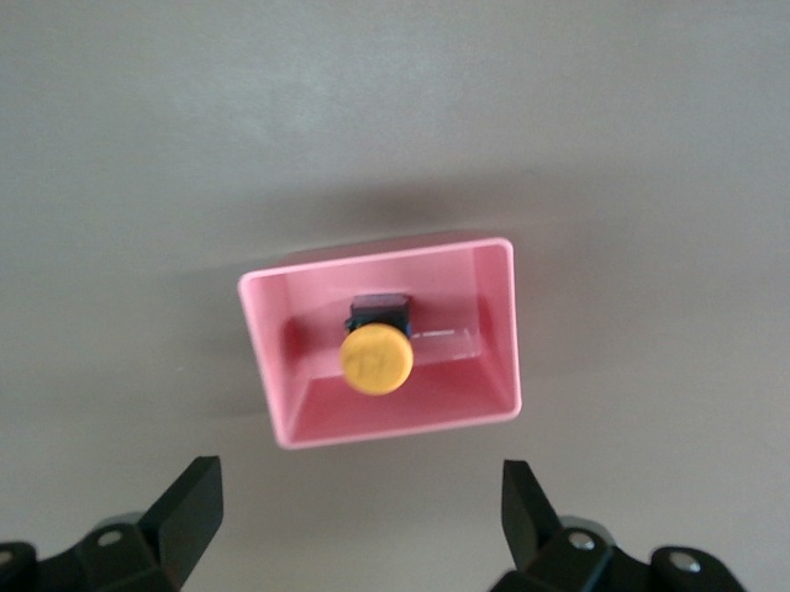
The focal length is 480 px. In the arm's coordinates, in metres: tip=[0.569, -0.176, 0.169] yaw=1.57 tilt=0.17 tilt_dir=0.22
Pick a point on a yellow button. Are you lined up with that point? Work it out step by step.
Yellow button: at (377, 357)
Going straight down, the gripper lands at: (368, 362)
Offset right in the picture ≈ 0.005 m
Offset up in the picture ≈ 0.003 m
Picture right, in the arm's axes = (cos(yaw), sin(yaw)) = (cos(1.57), sin(1.57)) = (0.001, 1.000)
Picture up, in the arm's axes = (-sin(yaw), cos(yaw)) = (-1.000, 0.001)
Move = offset right × picture right + offset up × picture up = 0.005 × (0.001, 1.000) + 0.003 × (-1.000, 0.001) = (-0.003, 0.005) m
Goal = tip + move = (0.569, -0.176) + (-0.003, 0.005) = (0.566, -0.171) m
Distance to move = √((-0.003)² + 0.005²) = 0.006 m
Lined up (within 0.02 m)? 0.006 < 0.02, so yes
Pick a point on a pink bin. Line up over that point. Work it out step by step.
Pink bin: at (457, 276)
Going straight down, the gripper lands at: (368, 362)
Offset right in the picture ≈ 0.060 m
Offset up in the picture ≈ 0.026 m
Picture right, in the arm's axes = (cos(yaw), sin(yaw)) = (cos(1.57), sin(1.57)) = (0.001, 1.000)
Picture up, in the arm's axes = (-sin(yaw), cos(yaw)) = (-1.000, 0.001)
Move = offset right × picture right + offset up × picture up = 0.060 × (0.001, 1.000) + 0.026 × (-1.000, 0.001) = (-0.026, 0.060) m
Goal = tip + move = (0.569, -0.176) + (-0.026, 0.060) = (0.543, -0.116) m
Distance to move = √((-0.026)² + 0.060²) = 0.065 m
Already lined up (within 0.02 m)? 0.065 ≥ 0.02, so no
